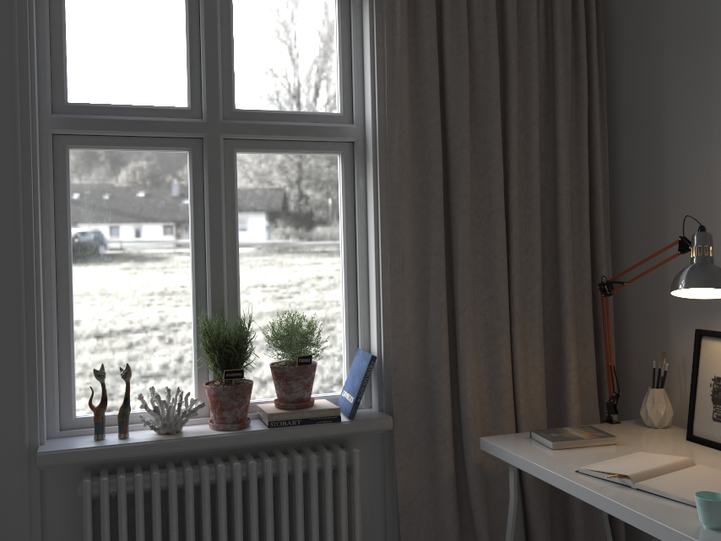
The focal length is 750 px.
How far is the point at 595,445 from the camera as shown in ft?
7.28

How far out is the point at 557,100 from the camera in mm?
2598

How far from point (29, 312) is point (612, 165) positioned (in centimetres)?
203

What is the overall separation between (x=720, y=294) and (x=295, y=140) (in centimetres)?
140

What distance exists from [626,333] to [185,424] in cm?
157

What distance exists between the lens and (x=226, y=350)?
2.32m

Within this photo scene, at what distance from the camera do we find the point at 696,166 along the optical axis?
2.36m

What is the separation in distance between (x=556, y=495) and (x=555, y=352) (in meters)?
0.50

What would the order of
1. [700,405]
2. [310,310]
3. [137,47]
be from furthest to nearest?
[310,310] > [137,47] > [700,405]

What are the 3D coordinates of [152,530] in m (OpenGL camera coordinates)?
(-0.62, -0.77, -2.23)

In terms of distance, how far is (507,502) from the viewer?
2.53 m

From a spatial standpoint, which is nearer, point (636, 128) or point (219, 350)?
point (219, 350)

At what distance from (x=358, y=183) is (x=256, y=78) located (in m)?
0.49

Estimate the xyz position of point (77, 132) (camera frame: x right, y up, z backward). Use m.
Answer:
(-0.87, 0.42, -2.29)

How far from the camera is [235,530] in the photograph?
2.27 m

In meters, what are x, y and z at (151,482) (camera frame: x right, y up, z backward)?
(-0.61, -0.62, -2.19)

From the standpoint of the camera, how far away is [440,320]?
2.46m

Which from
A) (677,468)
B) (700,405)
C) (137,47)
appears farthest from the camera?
(137,47)

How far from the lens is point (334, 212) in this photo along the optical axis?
103 inches

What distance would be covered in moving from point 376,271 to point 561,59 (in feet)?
3.22

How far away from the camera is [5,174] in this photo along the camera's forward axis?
214 cm

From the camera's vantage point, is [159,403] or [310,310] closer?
[159,403]

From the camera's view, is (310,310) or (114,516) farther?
(310,310)
